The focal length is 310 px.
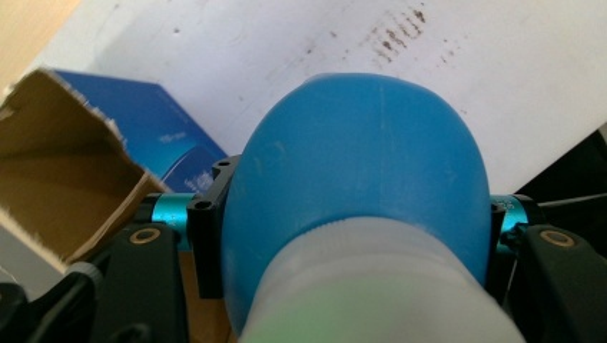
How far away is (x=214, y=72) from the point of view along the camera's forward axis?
1.162ft

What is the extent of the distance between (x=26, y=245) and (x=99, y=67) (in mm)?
291

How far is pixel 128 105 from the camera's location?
0.257 meters

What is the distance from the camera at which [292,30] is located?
1.123 ft

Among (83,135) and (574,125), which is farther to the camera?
(574,125)

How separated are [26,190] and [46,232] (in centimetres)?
4.1

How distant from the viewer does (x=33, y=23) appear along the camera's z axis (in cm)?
34.6

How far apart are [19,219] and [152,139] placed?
0.350 feet

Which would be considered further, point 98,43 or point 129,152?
point 98,43

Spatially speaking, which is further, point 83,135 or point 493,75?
point 493,75

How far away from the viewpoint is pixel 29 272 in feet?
1.448

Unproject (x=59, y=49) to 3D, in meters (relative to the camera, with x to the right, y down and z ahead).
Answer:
(-0.278, -0.139, 0.350)

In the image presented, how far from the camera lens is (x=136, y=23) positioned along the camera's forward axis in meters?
0.343

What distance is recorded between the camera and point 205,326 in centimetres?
28.7

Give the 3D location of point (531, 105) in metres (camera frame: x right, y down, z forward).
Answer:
(0.263, -0.077, 0.355)

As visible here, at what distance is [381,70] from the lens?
0.350 metres

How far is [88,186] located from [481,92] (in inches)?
16.89

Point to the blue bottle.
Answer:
[358,165]
